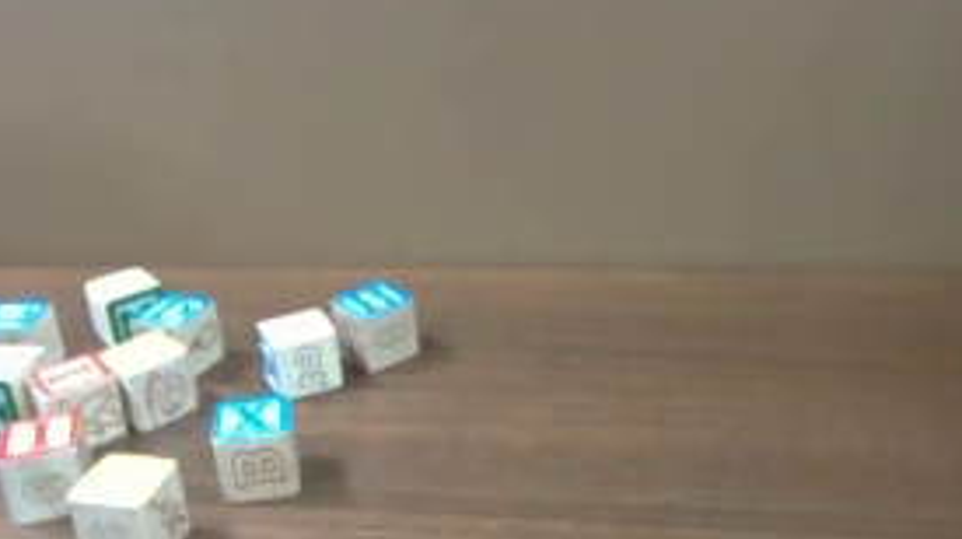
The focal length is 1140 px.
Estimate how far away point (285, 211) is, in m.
0.643
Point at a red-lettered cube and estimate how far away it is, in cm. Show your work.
Position in the image: (43, 442)
Edges: (34, 422), (52, 518)
Span in pixels = √((52 − 34)² + (518 − 422)²) = 98 px
Real span ≈ 3.8 cm
Distance from the camera = focal length × real span / span in pixels = 1140 × 3.8 / 98 = 44.2 cm
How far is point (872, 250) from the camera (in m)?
0.609
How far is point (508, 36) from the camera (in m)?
0.582
